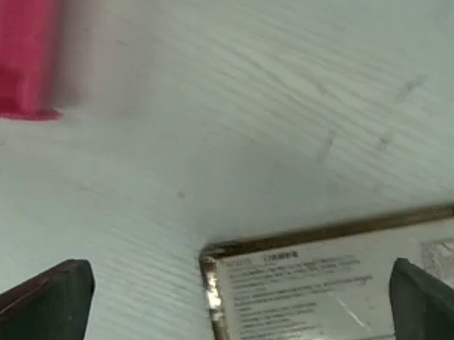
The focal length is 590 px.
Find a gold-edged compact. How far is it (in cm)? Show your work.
Position in the image: (362, 276)
Edges: (350, 220), (370, 339)
Apparent size = √((370 − 350)² + (339 − 220)²) = 121 px
Real size ≈ 5.2 cm
Depth = focal length × real size ÷ apparent size = 590 × 5.2 ÷ 121 = 25.4 cm
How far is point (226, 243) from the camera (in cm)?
25.4
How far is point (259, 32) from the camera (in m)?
0.243
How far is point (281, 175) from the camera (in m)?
0.251
